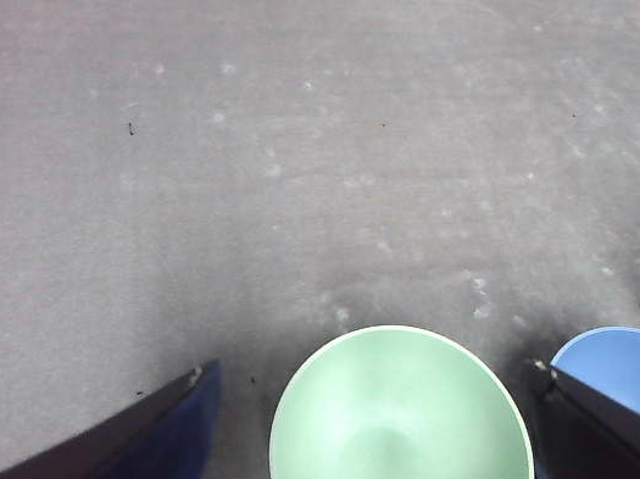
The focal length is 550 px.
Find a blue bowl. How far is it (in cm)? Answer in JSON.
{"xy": [633, 366], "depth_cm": 40.5}
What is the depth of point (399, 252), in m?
0.479
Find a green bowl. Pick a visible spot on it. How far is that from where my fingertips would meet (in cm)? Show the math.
Where the fingertips would meet: at (372, 375), depth ≈ 13.3 cm
Green bowl: at (400, 449), depth ≈ 37.4 cm
Ahead = object depth - fingertip depth = 37.4 - 13.3 = 24.1 cm
Right of the fingertips ≈ 1.9 cm
Down from the fingertips ≈ 9.8 cm
Total distance = sqrt(ahead^2 + right^2 + down^2) = sqrt(24.1^2 + 1.9^2 + 9.8^2) = 26.1 cm
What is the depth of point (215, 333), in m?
0.407
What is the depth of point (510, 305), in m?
0.469
